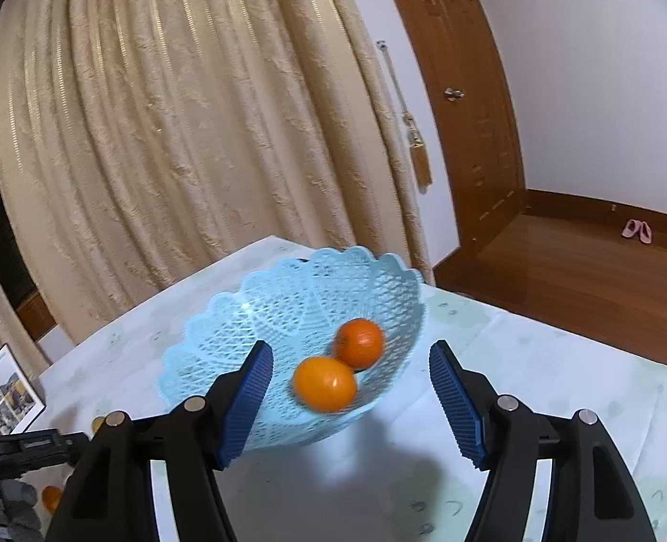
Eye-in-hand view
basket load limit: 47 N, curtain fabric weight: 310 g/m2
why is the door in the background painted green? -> It isn't green, the door is brown.
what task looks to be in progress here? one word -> Picking
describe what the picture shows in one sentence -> A black two-jaw gripper with blue pads is in front of a tilted light blue lattice basket holding two round orange objects on a pale table, with beige curtains and a brown door behind.
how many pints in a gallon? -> There are 8 pints in a gallon.
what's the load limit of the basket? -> The basket's load limit is 47 N.
The blue basket seen at (218, 341) vs point (305, 205): is the first one farther from the camera? Return a boolean. -> false
Could you figure out which of point (459, 160) and point (375, 310) is farther away? Answer in a sentence. -> Given point (459, 160) and point (375, 310), the farther one from the lens is point (459, 160).
